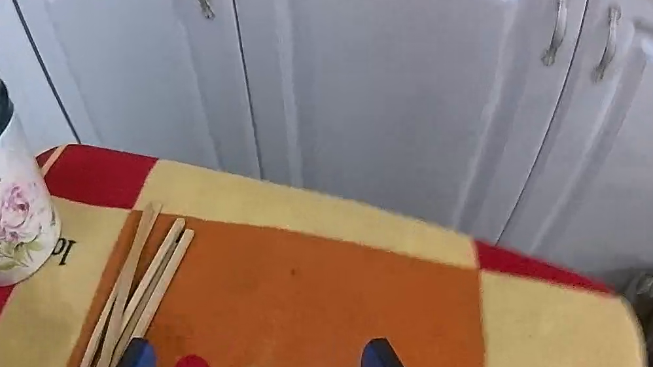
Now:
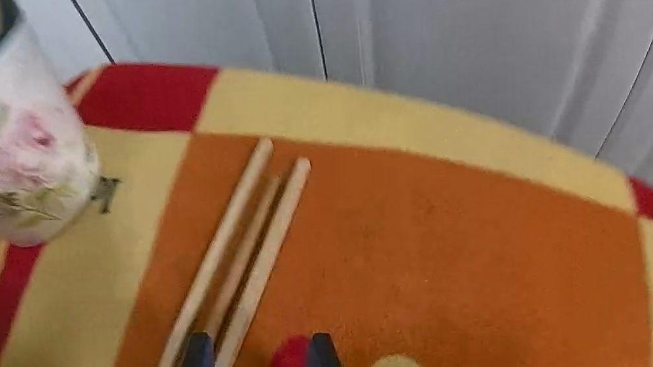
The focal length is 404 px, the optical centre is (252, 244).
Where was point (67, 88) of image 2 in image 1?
[38, 161]
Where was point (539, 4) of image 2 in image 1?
[446, 93]
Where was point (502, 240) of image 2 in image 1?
[350, 292]
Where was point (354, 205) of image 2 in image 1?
[241, 267]
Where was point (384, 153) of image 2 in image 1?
[268, 230]
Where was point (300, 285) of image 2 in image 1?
[196, 322]
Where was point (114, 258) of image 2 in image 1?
[67, 299]
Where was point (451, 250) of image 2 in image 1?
[308, 299]
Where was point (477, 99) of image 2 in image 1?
[393, 179]
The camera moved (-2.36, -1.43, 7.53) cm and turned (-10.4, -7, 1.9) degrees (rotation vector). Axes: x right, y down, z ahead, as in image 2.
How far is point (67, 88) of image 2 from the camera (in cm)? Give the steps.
In image 1: (38, 161)
Lens distortion: too large to triangulate
Estimated depth ≈ 31.5 cm
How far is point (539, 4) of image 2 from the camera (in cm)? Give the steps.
In image 1: (446, 93)
Lens distortion: too large to triangulate
Estimated depth ≈ 30.3 cm
